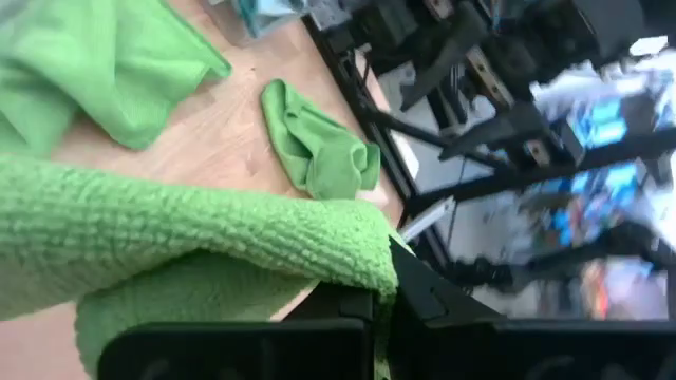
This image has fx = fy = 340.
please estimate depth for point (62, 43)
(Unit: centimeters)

24.4

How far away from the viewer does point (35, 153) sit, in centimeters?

23.6

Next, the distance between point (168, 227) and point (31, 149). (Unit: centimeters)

24.5

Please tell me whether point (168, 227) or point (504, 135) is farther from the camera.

point (504, 135)

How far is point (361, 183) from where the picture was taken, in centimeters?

49.0

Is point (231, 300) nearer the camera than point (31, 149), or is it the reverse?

point (231, 300)

